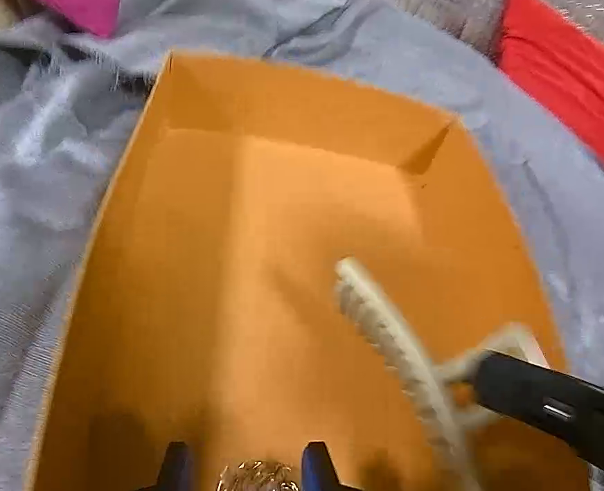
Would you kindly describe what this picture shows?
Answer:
An open orange box rests on rumpled grey-blue fabric, with a cream-coloured toothed object and a black rod-like part over it, dark gripper tips at the bottom edge, and bits of pink and red in the upper corners.
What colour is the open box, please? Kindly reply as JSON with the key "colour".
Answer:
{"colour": "orange"}
Estimate the real-world distance between the spot at pixel (x=341, y=137) and the orange box at pixel (x=300, y=203).
Answer:
3.0 inches
What is the depth value of the spot at pixel (x=164, y=247)?
Answer:
8.1 inches
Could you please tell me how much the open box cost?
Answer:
I'm sorry, but the price of the box can't be told from a photo.
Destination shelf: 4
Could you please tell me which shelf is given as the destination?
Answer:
Shelf 4, as given.
